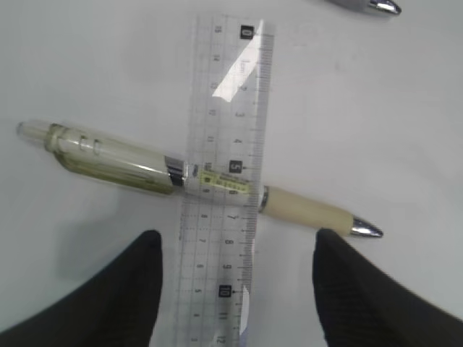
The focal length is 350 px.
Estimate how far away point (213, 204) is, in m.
0.139
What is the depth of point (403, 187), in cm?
16.1
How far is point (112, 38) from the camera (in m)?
0.140
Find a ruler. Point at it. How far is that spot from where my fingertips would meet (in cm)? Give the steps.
Where the fingertips would meet: at (239, 254), depth ~ 12.0 cm
Ruler: at (234, 47), depth ~ 13.5 cm
Forward = object depth - fingertip depth = 13.5 - 12.0 = 1.5 cm
Right of the fingertips ~ -0.2 cm
Down from the fingertips ~ -7.5 cm
Straight-line distance = sqrt(forward**2 + right**2 + down**2) = sqrt(1.5**2 + (-0.2)**2 + (-7.5)**2) = 7.7 cm
